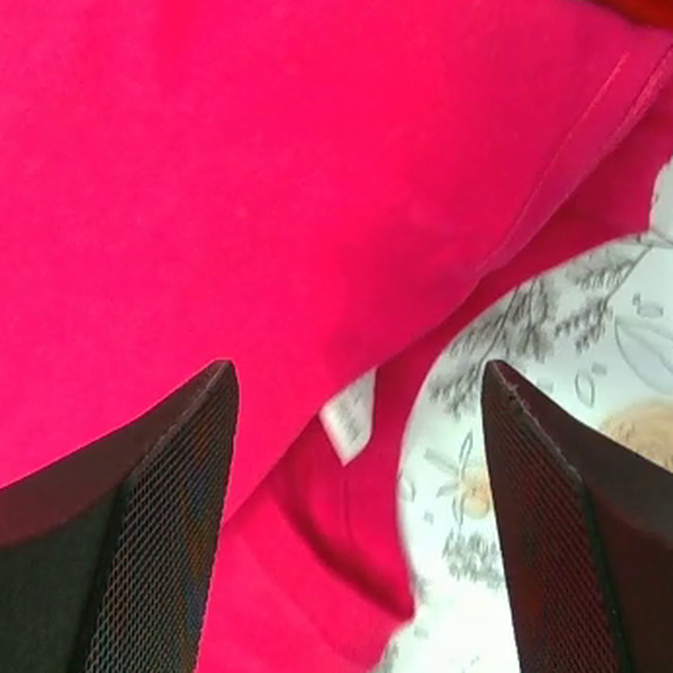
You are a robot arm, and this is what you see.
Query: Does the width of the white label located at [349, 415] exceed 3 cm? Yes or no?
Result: no
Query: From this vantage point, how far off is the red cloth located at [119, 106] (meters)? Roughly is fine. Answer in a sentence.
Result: Looking through the camera, the red cloth located at [119, 106] is about 0.22 m away.
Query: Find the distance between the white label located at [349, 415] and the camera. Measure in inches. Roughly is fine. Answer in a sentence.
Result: The camera sees the white label located at [349, 415] at a depth of 8 in.
